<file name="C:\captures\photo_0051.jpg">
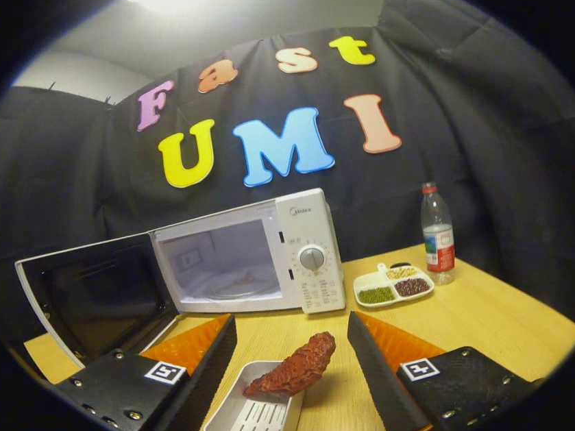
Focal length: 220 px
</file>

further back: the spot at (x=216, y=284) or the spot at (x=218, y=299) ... The spot at (x=216, y=284).
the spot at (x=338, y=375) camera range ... 7.6 inches.
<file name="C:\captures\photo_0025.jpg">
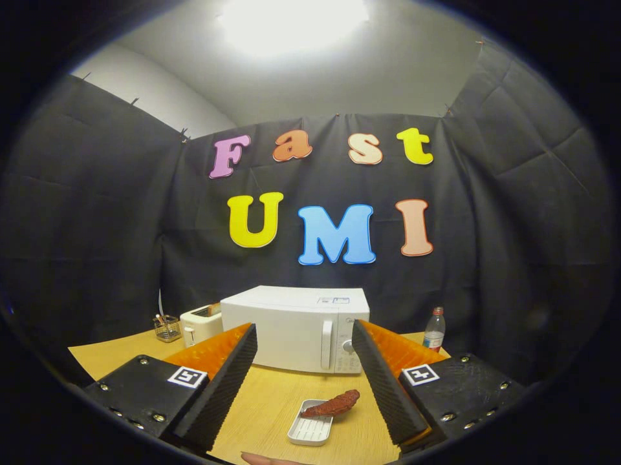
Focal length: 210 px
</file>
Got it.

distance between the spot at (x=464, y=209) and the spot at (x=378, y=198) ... 17.9 inches.
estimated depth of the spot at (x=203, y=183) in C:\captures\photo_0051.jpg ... 34.7 inches.
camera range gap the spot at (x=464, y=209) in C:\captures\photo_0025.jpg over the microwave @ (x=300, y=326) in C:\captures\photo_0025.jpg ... 15.0 inches.
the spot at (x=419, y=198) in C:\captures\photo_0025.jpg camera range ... 36.8 inches.
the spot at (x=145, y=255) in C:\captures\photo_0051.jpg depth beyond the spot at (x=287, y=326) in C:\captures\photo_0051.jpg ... 2.8 inches.
